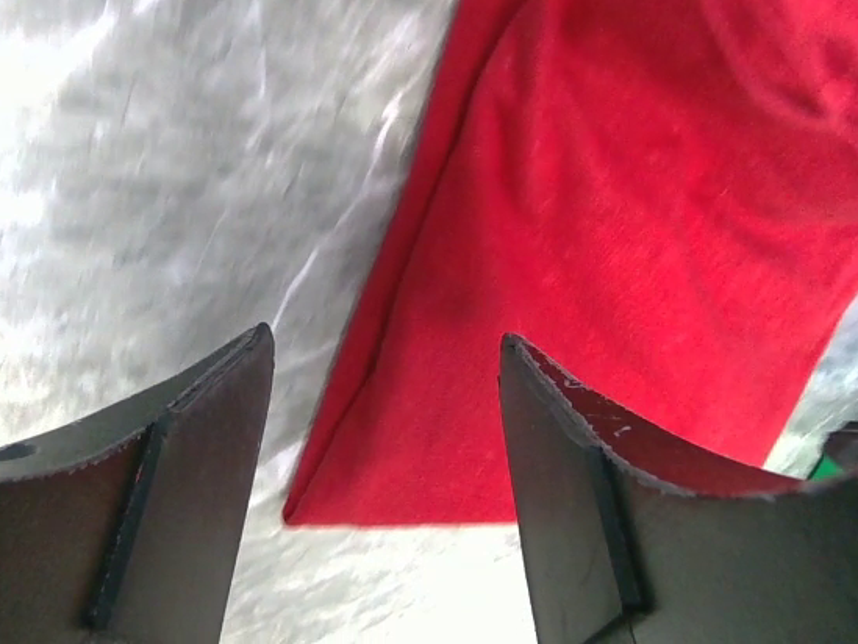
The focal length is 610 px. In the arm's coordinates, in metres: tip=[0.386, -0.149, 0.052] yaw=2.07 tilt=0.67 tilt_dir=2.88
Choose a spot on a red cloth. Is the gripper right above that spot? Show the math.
Red cloth: pixel (655, 189)
Where the gripper would land: (326, 286)
Gap right in the image: about 0.104 m
Gap up in the image: about 0.022 m
Image right, in the arm's axes = (cos(yaw), sin(yaw)) = (cos(2.07), sin(2.07)) = (-0.479, 0.878)
Image up, in the arm's axes = (-sin(yaw), cos(yaw)) = (-0.878, -0.479)
Move = gap right * image right + gap up * image up = 0.104 * (-0.479, 0.878) + 0.022 * (-0.878, -0.479) = (-0.069, 0.081) m
Goal = tip + move = (0.386, -0.149) + (-0.069, 0.081) = (0.317, -0.068) m
Distance to move = sqrt((-0.069)^2 + 0.081^2) = 0.106 m
Lined up (within 0.02 m)? 0.106 >= 0.02, so no
